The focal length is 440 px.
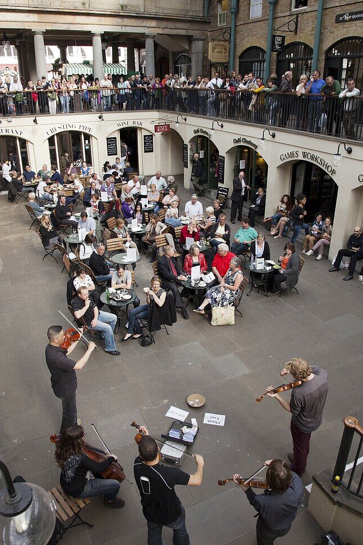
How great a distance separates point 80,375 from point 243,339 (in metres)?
3.16

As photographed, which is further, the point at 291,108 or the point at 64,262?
the point at 291,108

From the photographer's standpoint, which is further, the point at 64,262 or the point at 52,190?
the point at 52,190

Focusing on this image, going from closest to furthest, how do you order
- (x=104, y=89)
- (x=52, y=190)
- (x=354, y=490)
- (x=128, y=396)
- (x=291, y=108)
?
1. (x=354, y=490)
2. (x=128, y=396)
3. (x=291, y=108)
4. (x=52, y=190)
5. (x=104, y=89)

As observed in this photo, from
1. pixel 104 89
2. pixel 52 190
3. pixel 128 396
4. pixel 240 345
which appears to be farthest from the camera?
pixel 104 89

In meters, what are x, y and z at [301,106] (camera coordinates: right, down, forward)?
(3.48, -4.79, 12.54)

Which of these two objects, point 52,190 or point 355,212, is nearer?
point 355,212

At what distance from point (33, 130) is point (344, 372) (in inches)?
672

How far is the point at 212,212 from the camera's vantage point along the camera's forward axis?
12051mm

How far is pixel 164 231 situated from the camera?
12066mm

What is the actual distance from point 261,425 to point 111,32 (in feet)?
67.2

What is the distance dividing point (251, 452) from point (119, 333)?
3820 millimetres

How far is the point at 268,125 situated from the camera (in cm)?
1396

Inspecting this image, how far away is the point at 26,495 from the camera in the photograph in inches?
88.7

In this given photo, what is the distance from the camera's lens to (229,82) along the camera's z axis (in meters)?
16.4

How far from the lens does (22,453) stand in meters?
6.00

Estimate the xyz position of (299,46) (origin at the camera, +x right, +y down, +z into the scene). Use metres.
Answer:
(4.50, -8.59, 16.43)

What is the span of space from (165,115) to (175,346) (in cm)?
1564

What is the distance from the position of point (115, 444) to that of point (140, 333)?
2710mm

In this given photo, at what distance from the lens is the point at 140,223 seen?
13.2 m

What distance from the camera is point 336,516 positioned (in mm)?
4665

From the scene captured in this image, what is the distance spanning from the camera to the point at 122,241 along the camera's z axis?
11467mm

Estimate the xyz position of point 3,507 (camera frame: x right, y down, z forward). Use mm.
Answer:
(-891, 1177, 2208)
